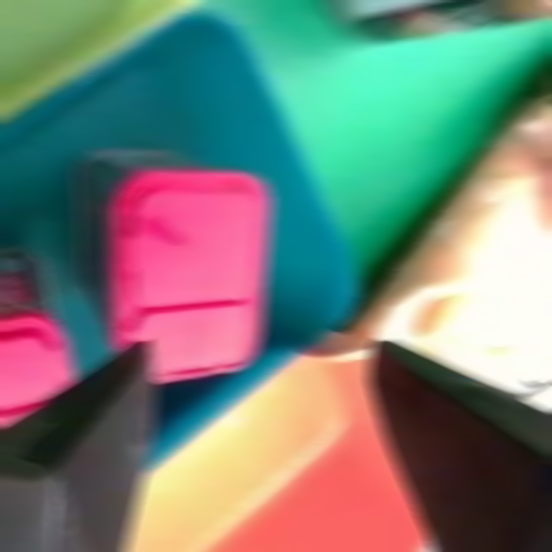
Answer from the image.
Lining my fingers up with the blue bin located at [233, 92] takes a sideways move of 7 millimetres to the left.
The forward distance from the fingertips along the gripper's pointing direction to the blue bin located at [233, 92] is 92 millimetres.
